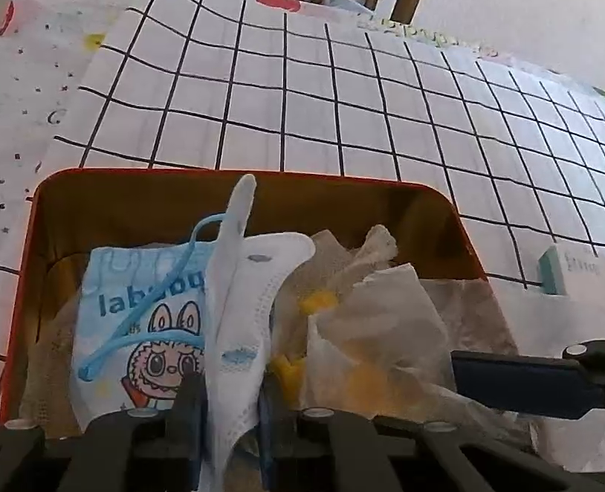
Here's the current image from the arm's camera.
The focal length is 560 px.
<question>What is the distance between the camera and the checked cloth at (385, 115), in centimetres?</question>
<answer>39.6 centimetres</answer>
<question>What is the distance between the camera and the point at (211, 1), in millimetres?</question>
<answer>432 millimetres</answer>
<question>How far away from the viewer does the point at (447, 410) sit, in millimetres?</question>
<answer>167 millimetres</answer>
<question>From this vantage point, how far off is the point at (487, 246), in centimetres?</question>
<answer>33.0 centimetres</answer>
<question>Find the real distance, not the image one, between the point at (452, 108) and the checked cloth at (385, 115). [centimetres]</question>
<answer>7.2 centimetres</answer>
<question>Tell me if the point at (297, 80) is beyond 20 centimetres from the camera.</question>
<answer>Yes</answer>
